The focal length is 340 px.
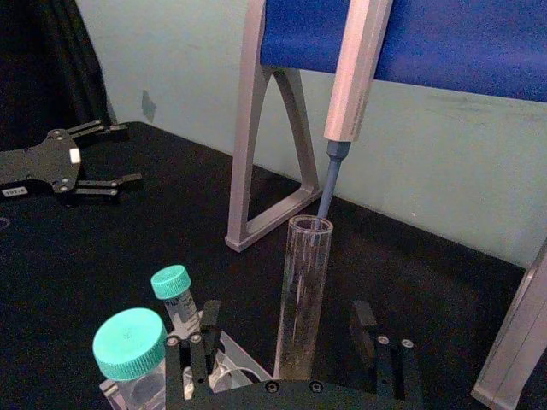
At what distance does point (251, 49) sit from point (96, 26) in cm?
64.6

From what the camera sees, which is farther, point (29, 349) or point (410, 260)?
point (410, 260)

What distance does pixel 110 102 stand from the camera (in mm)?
899

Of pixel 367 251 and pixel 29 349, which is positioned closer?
pixel 29 349

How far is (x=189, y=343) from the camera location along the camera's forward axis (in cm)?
13.7

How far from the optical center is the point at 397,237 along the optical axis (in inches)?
15.95

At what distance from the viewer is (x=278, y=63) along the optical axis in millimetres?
308

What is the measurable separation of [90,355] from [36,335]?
0.067 m

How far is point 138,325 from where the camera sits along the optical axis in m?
0.172

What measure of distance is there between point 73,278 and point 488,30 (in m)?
0.436

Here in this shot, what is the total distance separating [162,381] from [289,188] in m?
0.372

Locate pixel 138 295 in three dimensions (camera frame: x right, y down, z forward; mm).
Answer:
(-138, 94, 348)

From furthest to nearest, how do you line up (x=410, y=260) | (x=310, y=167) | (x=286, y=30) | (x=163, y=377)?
(x=310, y=167), (x=410, y=260), (x=286, y=30), (x=163, y=377)

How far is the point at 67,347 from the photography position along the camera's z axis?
30.2 centimetres

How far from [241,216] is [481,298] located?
0.257 m

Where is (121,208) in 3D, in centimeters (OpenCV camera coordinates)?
(-22.1, 0.5, 49.4)

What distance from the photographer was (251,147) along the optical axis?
1.162 ft

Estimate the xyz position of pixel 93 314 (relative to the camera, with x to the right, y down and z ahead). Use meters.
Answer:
(-0.176, 0.109, 0.331)

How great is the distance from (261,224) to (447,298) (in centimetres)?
21.8

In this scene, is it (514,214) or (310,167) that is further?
(310,167)

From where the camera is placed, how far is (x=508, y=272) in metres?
0.347

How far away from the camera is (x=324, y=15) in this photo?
266 mm

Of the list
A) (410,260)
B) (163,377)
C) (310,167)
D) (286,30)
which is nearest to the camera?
(163,377)
